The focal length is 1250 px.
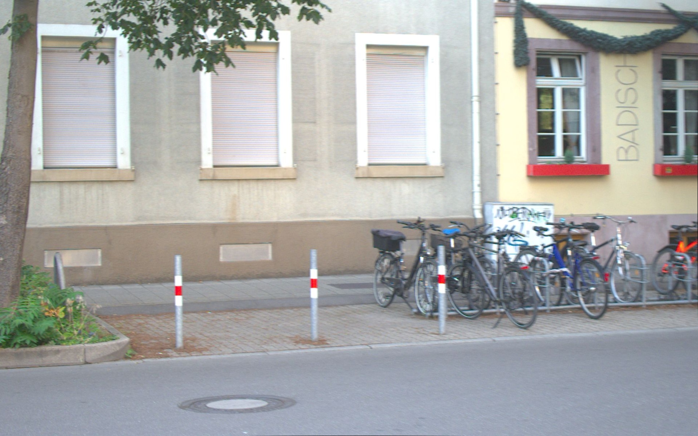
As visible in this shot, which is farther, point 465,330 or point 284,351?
point 465,330

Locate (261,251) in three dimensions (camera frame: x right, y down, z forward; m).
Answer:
(-1.31, 0.58, 19.18)

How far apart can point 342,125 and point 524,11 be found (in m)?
3.70

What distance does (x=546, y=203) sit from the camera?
20328mm

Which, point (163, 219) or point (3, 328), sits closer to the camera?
point (3, 328)

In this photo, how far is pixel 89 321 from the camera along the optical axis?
40.7 ft

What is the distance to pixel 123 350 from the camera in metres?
12.0

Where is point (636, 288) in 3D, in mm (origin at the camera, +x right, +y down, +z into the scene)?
(3762, 966, 16191)

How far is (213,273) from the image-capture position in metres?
18.9

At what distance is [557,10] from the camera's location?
2062 cm

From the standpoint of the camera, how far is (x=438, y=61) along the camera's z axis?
2021 cm

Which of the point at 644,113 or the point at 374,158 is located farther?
the point at 644,113

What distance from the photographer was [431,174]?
20041 millimetres

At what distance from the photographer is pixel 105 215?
18.4 meters

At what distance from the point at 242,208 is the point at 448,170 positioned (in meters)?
3.46

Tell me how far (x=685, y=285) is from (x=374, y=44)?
6.26m

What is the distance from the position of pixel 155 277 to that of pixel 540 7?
25.3 feet

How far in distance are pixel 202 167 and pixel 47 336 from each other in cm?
734

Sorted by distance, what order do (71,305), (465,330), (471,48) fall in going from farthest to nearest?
(471,48), (465,330), (71,305)

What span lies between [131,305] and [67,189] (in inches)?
112

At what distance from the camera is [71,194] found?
1821 centimetres

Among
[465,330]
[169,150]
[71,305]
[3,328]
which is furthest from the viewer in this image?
[169,150]

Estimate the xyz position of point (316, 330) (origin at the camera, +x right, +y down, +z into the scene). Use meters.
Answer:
(-0.35, 1.31, 13.97)
